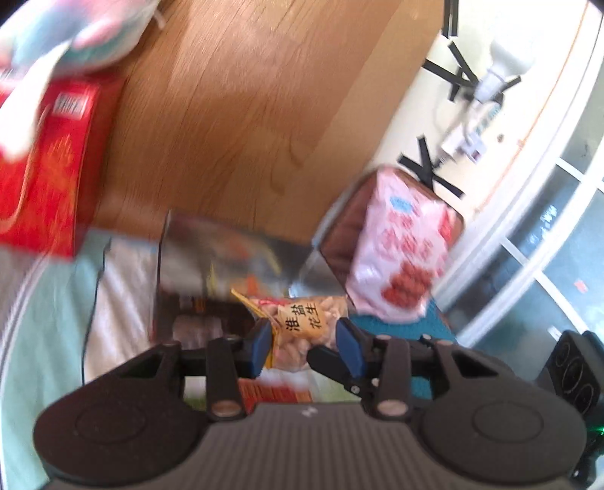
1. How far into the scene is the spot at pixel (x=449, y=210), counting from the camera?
~48.4 cm
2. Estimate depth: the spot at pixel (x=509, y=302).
~53.9 cm
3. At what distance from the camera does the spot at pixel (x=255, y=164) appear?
~37.3 cm
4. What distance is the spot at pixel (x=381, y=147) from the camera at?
~43.3 cm
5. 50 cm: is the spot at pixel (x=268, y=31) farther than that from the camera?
No
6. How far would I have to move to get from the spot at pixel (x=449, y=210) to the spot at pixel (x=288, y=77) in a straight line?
~37.3 cm
